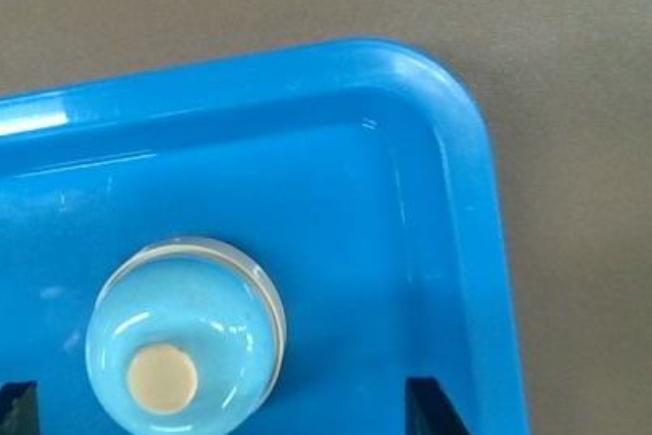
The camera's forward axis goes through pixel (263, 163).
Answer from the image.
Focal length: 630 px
What would the coordinates of the cream button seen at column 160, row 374 be in the camera's reference frame (x right, y up, z backward), in inches?
-1.1, -2.3, -6.8
